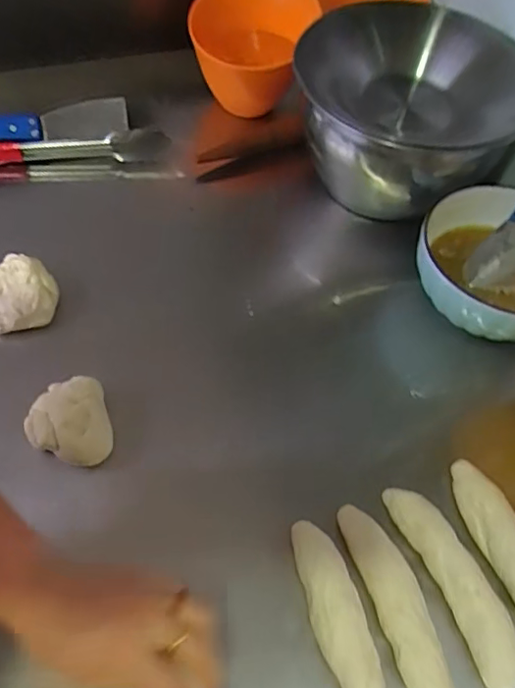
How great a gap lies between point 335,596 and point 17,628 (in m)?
0.232

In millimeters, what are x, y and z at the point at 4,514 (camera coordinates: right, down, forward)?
(-162, 109, 344)

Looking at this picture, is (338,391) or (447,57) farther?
(338,391)

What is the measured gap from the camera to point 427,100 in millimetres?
695

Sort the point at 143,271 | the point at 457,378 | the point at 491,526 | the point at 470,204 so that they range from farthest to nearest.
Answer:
the point at 143,271 > the point at 457,378 > the point at 470,204 > the point at 491,526

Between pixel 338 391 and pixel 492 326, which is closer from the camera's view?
pixel 492 326

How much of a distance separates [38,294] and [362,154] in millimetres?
364

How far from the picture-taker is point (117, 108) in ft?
2.331

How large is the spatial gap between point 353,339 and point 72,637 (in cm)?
58.5

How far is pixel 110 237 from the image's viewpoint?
77.8cm

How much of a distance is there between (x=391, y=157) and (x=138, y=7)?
0.503m

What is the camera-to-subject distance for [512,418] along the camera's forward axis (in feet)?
2.035

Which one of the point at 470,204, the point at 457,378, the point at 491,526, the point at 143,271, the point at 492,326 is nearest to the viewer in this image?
the point at 491,526

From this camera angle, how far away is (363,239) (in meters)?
0.751

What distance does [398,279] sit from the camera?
0.766 meters

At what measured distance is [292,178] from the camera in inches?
29.75

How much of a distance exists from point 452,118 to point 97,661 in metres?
0.639

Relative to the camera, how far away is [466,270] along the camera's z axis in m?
0.605

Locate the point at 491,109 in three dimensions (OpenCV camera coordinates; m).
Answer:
(0.252, -0.251, 0.632)

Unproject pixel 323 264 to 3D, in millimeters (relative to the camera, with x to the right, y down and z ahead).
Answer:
(92, -110, 799)

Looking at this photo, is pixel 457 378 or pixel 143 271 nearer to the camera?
pixel 457 378

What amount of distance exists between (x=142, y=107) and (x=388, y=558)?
63.2 cm

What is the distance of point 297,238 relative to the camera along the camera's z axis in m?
0.796
